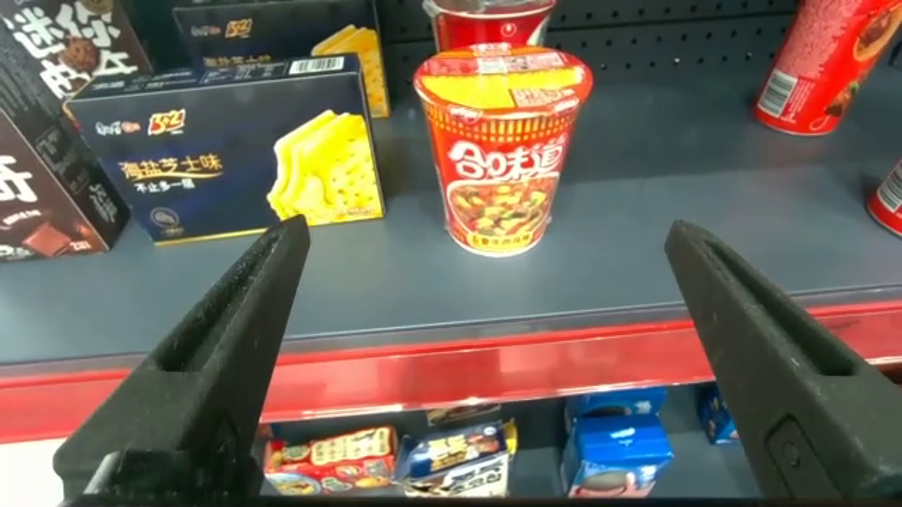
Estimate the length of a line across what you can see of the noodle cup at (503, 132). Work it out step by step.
Actual size ≈ 12.7 cm
Endpoints: (503, 45), (503, 255)
Size in the image = 255 - 45 = 210 px
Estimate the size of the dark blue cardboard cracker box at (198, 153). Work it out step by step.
Actual size ≈ 16.0 cm
Endpoints: (101, 165), (367, 134)
Size in the image = √((367 - 101)² + (165 - 134)²) = 268 px
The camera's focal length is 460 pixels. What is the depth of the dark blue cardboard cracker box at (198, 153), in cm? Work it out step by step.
Distance = focal length × actual size / size in the image = 460 × 16.0 / 268 = 27.5 cm
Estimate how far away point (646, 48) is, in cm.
45.9
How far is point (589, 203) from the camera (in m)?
0.338
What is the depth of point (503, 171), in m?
0.244
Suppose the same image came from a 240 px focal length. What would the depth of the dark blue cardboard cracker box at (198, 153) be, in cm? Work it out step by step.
Distance = focal length × actual size / size in the image = 240 × 16.0 / 268 = 14.3 cm
